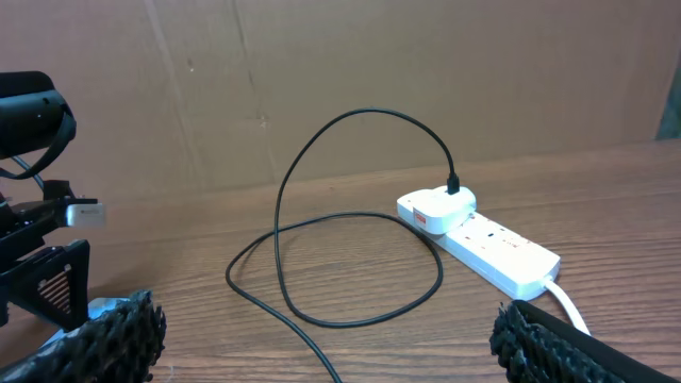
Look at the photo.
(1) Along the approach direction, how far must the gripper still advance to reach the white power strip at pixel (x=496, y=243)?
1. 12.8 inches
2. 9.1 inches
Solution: 2. 9.1 inches
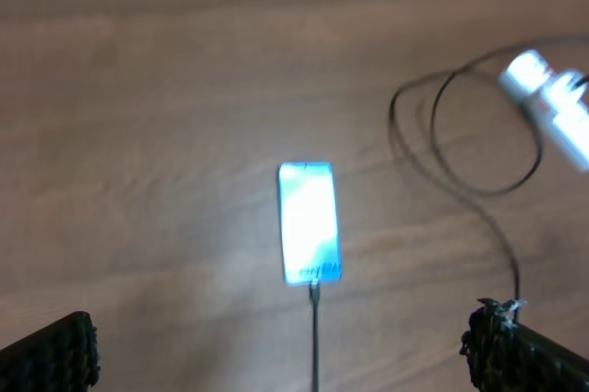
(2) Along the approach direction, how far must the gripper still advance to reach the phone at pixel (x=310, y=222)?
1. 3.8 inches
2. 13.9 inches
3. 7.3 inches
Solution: 2. 13.9 inches
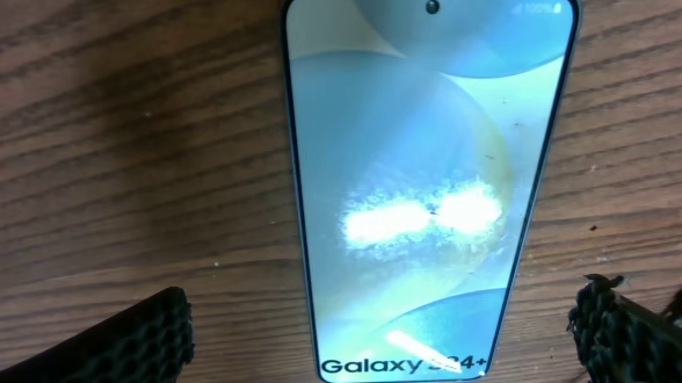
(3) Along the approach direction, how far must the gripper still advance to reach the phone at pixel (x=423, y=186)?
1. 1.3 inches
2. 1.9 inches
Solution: 1. 1.3 inches
